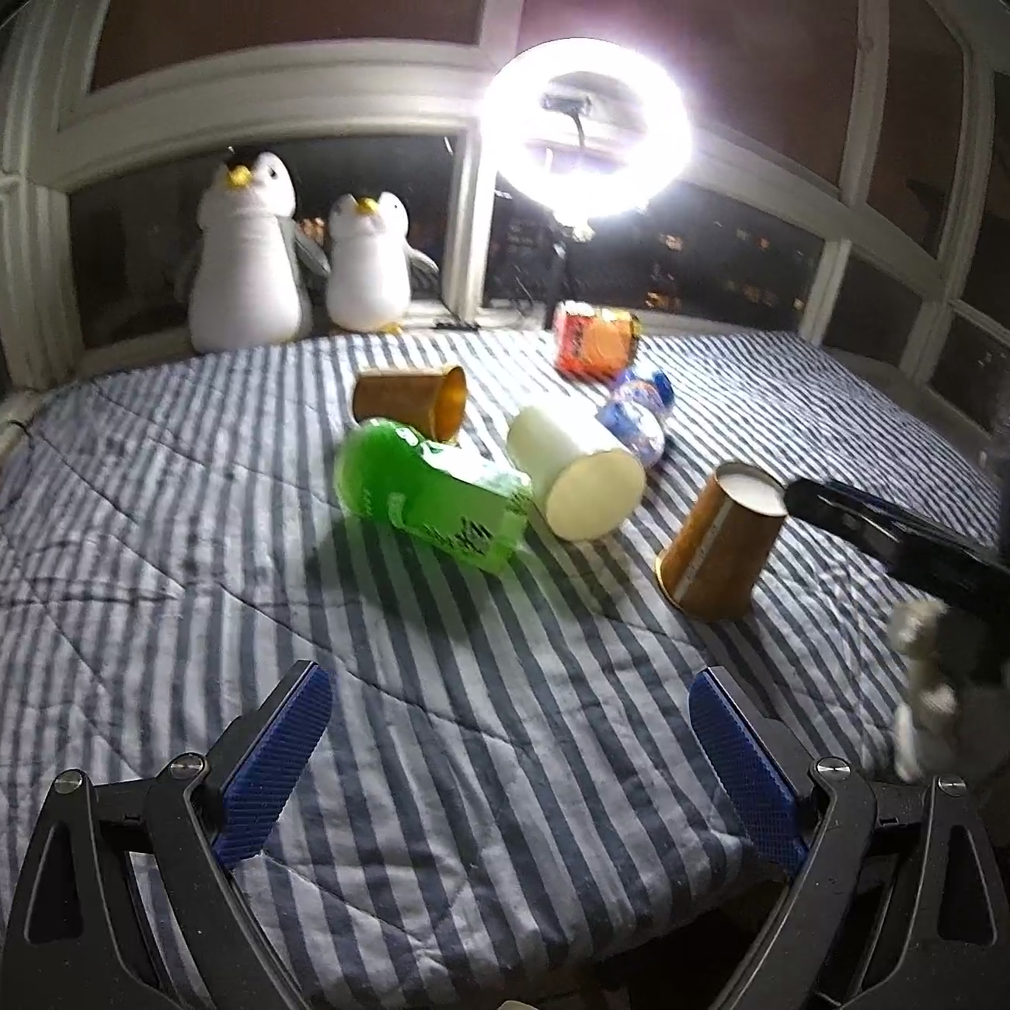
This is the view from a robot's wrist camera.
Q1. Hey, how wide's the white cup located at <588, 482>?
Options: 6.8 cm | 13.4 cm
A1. 6.8 cm

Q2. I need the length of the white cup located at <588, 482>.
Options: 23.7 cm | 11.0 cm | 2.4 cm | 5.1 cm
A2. 11.0 cm

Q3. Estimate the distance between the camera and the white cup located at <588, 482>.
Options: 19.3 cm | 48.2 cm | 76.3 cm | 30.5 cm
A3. 30.5 cm

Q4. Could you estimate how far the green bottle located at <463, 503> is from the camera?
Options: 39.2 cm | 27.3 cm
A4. 27.3 cm

